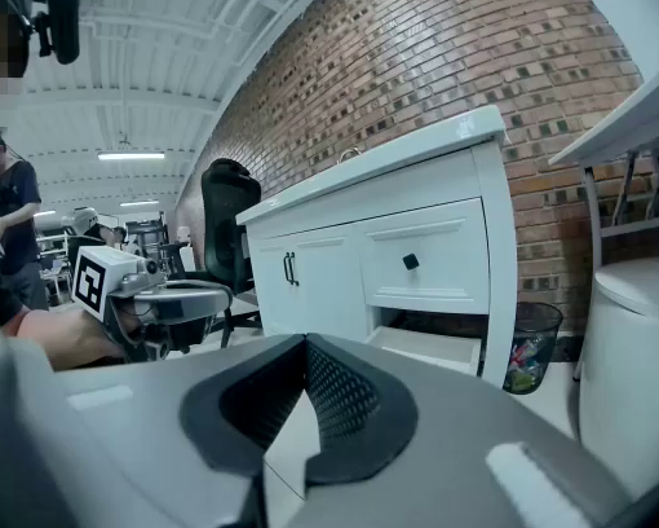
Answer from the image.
farther one between the open drawer at (439, 348) and the point at (212, 277): the point at (212, 277)
far object the point at (293, 399) vs the point at (149, 304): the point at (149, 304)
the point at (137, 143) depth: 80.9 inches
the point at (303, 66) depth beyond the point at (352, 198): 16.5 inches
the point at (256, 249) observed depth: 34.4 inches
distance between the open drawer at (439, 348) and the point at (212, 277): 41.7 inches
real distance the point at (303, 66) to the point at (352, 198): 48.1 inches
